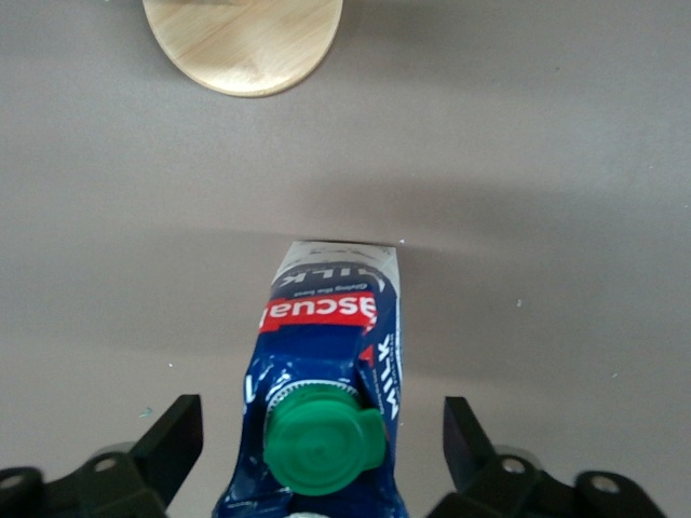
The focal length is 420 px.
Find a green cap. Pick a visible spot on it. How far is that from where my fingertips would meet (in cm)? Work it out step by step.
Where the fingertips would meet: pixel (322, 421), depth ≈ 16.4 cm
Green cap: pixel (322, 439), depth ≈ 11.8 cm
Forward = object depth − fingertip depth = 11.8 − 16.4 = -4.6 cm
Right of the fingertips ≈ 0.3 cm
Down from the fingertips ≈ -1.2 cm
Distance = √(forward² + right² + down²) = √((-4.6)² + 0.3² + (-1.2)²) = 4.8 cm
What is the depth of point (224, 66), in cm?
26.7
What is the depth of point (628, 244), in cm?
29.9
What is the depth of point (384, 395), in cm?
14.2
